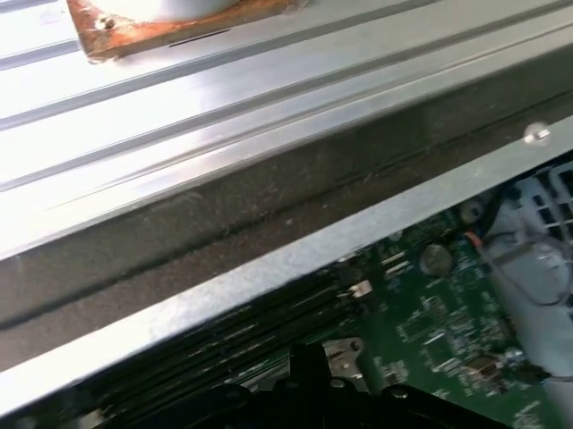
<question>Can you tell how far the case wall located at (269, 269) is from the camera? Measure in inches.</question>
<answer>2.1in</answer>
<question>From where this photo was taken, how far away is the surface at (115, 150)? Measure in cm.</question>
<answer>22.2cm</answer>
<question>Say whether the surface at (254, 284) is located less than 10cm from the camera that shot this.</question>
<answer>yep</answer>
